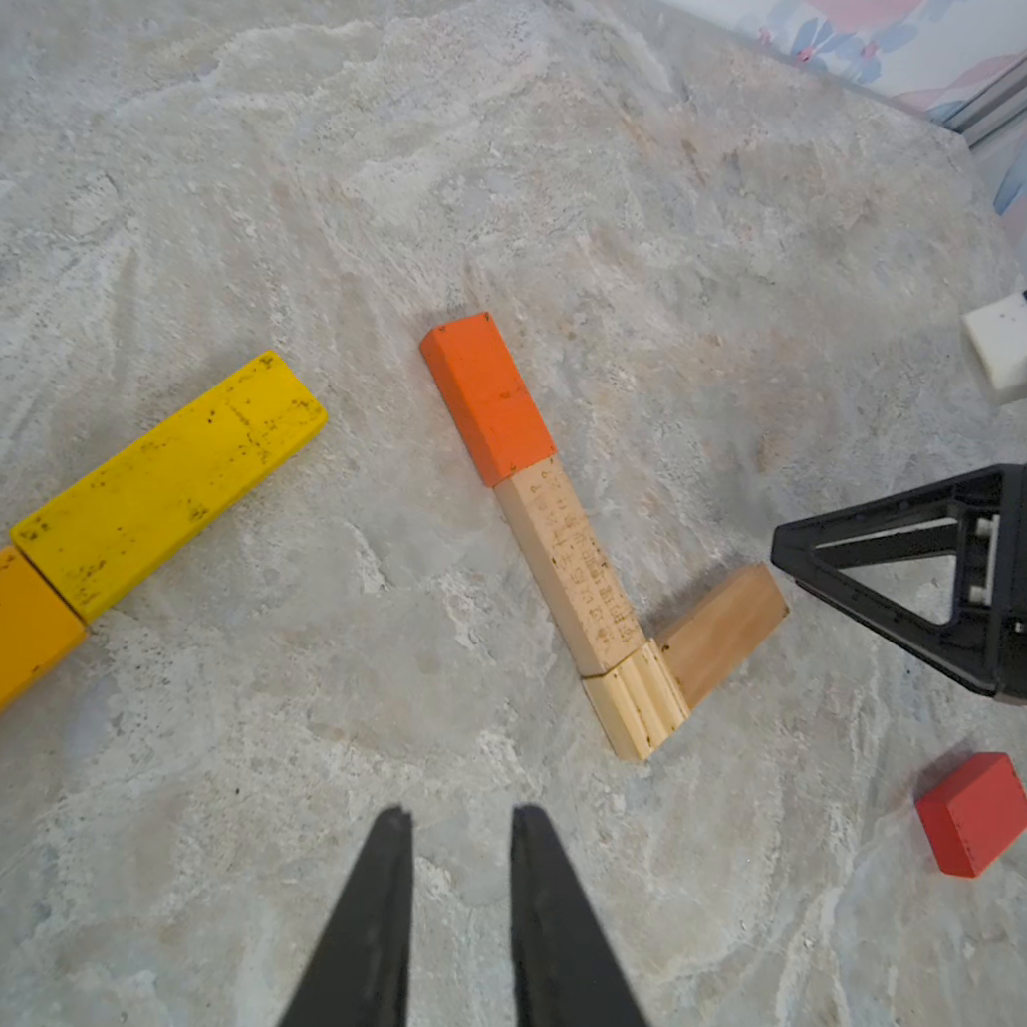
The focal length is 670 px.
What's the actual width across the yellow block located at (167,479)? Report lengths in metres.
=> 0.031 meters.
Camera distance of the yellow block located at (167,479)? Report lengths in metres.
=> 0.194 meters.
